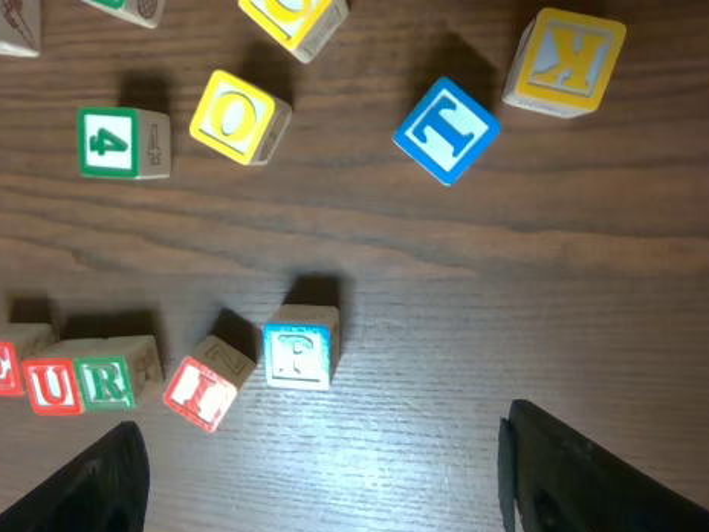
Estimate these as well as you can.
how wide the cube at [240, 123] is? Around 3.7 cm across.
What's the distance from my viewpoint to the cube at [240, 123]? The depth is 20.4 cm.
